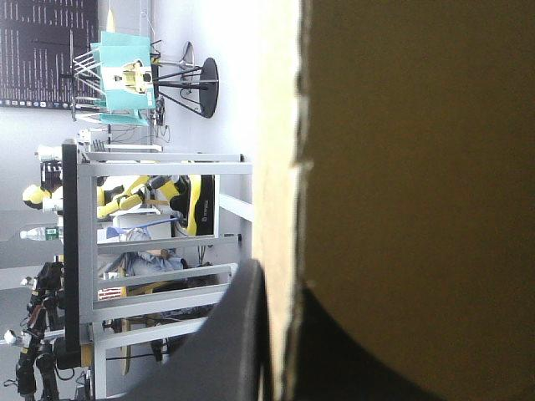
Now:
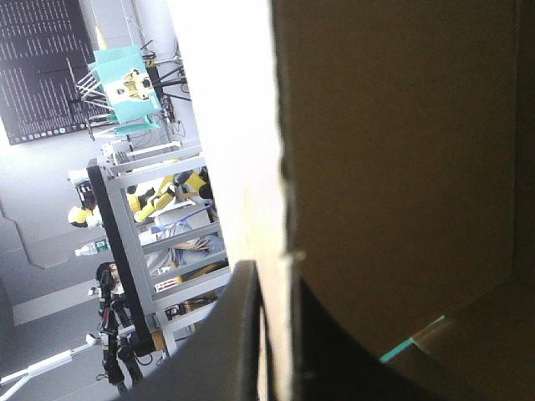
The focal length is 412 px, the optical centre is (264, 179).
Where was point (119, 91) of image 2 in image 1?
[116, 77]
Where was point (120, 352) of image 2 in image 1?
[40, 360]
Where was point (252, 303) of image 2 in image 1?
on the gripper
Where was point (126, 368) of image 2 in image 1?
[42, 379]
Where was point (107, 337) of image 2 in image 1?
[29, 338]
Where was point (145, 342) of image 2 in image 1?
[72, 354]
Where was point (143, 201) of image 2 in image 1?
[108, 197]
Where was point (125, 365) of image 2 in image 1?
[41, 376]
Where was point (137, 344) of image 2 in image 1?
[62, 354]
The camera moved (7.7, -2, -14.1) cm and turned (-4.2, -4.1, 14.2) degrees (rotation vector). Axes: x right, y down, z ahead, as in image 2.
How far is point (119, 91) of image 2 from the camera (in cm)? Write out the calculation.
Match in image 1: (116, 77)
Lens distortion: small
With the camera's turn undone = (116, 77) rotated by (4.2, 4.1, -14.2) degrees = (122, 84)
Shift in y = 84 − 91 = -7 px, too small to triangulate
Estimated depth ≈ 345.3 cm
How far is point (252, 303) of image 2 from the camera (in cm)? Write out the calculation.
Match in image 1: it moves with the camera, so can't triangulate
Estimated depth ≈ 9.1 cm
